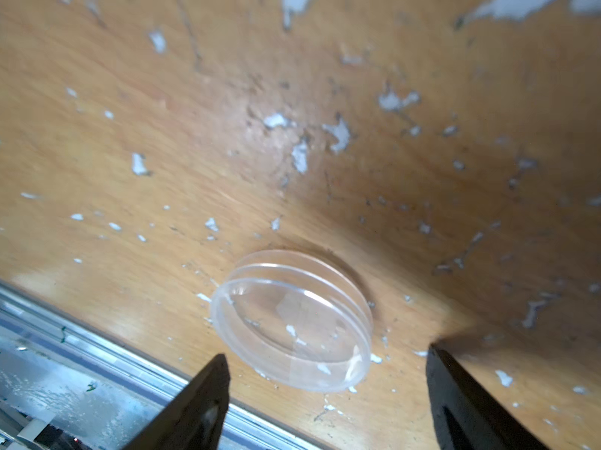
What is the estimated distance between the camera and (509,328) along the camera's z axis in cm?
7.5

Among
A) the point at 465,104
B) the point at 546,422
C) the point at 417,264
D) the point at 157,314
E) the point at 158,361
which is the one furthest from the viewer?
the point at 158,361

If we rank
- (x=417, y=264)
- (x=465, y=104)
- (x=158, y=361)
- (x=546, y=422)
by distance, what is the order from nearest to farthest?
(x=465, y=104) < (x=417, y=264) < (x=546, y=422) < (x=158, y=361)

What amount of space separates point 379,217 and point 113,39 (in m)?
0.080

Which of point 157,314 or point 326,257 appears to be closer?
point 326,257

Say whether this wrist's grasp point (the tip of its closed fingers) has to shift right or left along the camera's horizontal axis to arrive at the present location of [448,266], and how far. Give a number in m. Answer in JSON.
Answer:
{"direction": "right", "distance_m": 0.033}

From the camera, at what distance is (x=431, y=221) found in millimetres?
65

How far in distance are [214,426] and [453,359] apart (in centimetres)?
8.6

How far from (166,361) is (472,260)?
7.83 inches

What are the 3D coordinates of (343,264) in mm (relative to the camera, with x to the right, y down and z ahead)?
(15, 12, 83)

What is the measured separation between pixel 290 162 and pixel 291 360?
9.6 centimetres

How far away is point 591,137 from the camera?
0.044 metres

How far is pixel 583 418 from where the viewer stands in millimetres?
86

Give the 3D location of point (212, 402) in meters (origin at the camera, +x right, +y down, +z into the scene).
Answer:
(-0.029, 0.056, 0.089)

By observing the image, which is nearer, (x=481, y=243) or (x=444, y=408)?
(x=481, y=243)

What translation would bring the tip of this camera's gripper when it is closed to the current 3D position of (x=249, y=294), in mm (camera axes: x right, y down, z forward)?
(-31, -23, 14)

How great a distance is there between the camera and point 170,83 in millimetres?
69

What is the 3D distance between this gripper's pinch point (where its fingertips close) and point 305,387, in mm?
39

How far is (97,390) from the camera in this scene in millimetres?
262

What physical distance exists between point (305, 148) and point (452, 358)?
84 millimetres

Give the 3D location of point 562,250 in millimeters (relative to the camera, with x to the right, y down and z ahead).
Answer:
(66, 6, 57)

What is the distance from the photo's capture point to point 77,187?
0.346 ft

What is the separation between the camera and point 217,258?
0.103 meters

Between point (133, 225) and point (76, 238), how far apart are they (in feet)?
0.136

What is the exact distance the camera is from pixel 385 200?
0.066m

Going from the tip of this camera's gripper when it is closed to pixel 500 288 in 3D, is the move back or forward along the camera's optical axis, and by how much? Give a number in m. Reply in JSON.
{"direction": "back", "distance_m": 0.026}

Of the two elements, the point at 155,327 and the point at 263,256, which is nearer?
the point at 263,256
